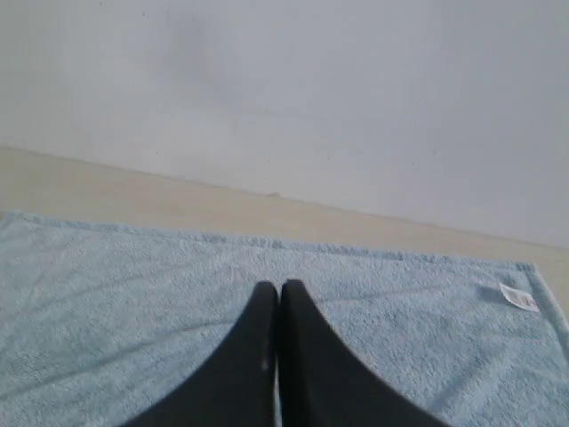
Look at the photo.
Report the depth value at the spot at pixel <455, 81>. 569 mm or so.
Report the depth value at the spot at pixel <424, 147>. 625 mm or so.
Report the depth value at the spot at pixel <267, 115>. 676 mm or so.
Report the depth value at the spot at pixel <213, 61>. 659 mm or so.
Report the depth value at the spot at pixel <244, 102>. 677 mm or so.
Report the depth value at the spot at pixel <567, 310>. 516 mm or so.
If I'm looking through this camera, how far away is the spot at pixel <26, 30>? Around 729 mm.
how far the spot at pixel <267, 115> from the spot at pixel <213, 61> Approximately 111 mm.
